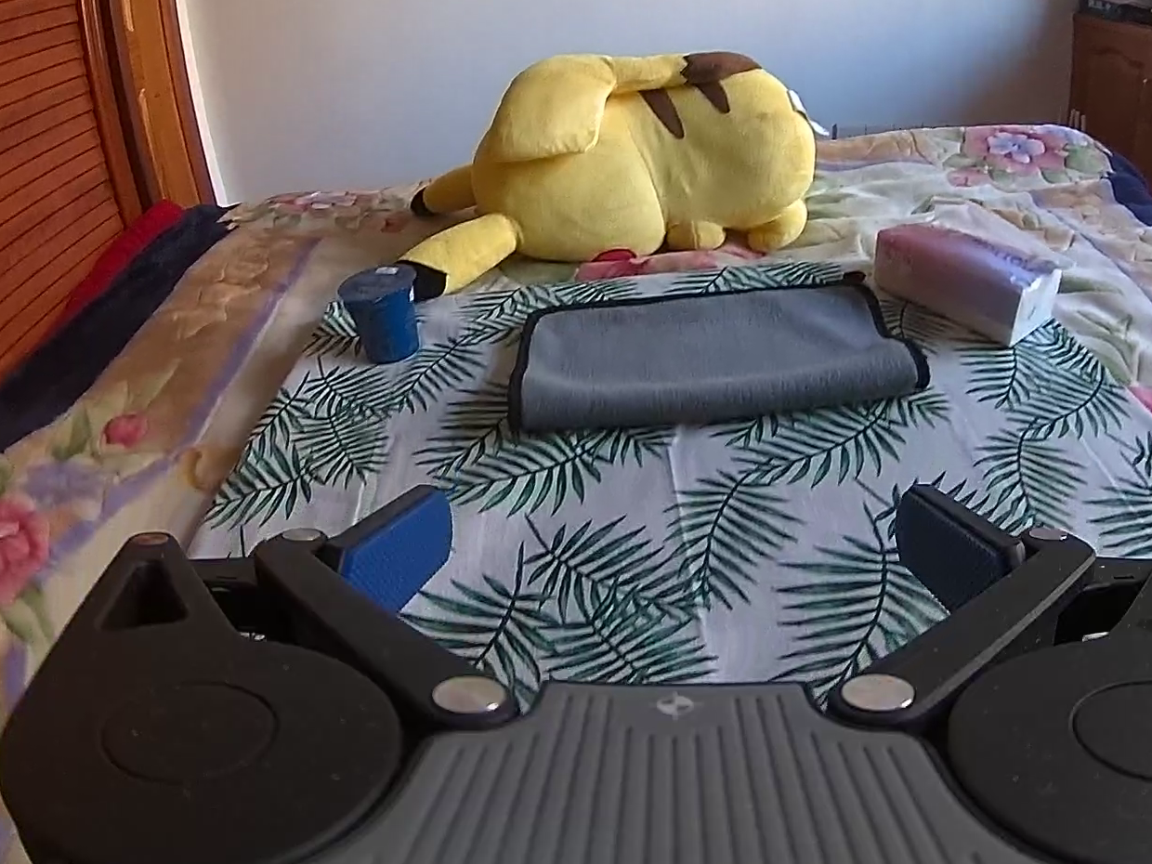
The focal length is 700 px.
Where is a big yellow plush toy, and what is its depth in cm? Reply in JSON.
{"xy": [643, 155], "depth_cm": 72.6}
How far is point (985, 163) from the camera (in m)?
0.98
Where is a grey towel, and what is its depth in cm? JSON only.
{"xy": [720, 356], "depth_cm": 52.0}
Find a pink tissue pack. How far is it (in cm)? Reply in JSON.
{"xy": [984, 285], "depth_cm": 53.2}
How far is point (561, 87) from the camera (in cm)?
68.4
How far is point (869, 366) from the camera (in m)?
0.47
